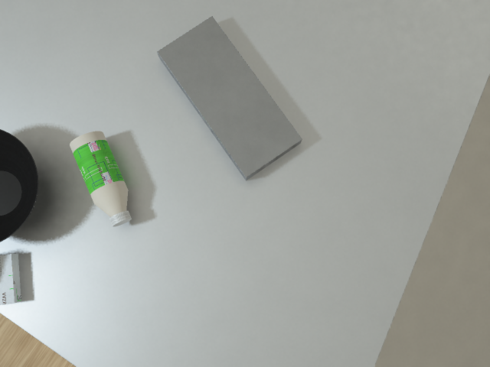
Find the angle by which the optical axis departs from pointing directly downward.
Roughly 9°
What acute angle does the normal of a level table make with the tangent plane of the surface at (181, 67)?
Roughly 90°
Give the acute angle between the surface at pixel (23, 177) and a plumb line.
Roughly 42°
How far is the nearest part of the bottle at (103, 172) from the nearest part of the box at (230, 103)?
Roughly 141 millimetres
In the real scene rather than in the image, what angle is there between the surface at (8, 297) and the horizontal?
Roughly 0°
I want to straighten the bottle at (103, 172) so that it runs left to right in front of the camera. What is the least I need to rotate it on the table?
Roughly 65°
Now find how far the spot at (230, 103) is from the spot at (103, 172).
Roughly 220 millimetres
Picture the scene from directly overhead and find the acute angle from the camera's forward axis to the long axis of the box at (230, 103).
Roughly 35°
